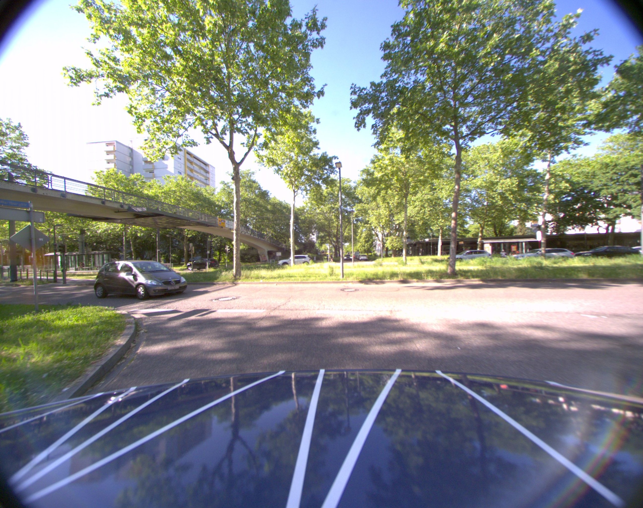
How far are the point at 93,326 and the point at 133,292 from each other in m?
4.30

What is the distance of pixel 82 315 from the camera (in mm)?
6437

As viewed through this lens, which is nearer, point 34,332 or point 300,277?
point 34,332

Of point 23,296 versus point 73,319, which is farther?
point 23,296

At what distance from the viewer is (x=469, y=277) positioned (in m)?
12.0

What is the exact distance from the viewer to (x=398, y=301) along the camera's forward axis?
7.65 meters

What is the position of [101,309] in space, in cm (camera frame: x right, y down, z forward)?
(-808, 192, 825)

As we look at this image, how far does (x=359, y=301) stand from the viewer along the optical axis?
8.00 meters

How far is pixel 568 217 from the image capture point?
1349 inches

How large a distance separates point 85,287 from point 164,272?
363 inches

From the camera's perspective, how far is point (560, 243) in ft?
148

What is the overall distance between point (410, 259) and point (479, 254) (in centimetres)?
1185

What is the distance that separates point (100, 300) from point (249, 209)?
37.8 meters

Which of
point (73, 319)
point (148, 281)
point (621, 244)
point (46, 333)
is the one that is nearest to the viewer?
point (46, 333)

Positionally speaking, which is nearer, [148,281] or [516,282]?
[148,281]

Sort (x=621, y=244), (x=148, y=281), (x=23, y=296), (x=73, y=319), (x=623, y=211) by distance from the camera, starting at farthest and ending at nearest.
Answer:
(x=621, y=244) > (x=623, y=211) > (x=23, y=296) > (x=148, y=281) > (x=73, y=319)

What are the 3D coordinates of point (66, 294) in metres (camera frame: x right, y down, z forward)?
(-13.75, 2.02, 12.13)

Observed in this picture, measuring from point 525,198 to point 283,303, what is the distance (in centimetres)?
3736

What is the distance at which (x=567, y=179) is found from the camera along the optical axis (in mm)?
37834

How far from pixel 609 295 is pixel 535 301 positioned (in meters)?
3.15

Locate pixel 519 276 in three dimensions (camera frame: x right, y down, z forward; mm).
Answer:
(9434, 982, 10818)

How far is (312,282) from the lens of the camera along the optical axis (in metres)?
12.3

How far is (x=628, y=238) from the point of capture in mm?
43008
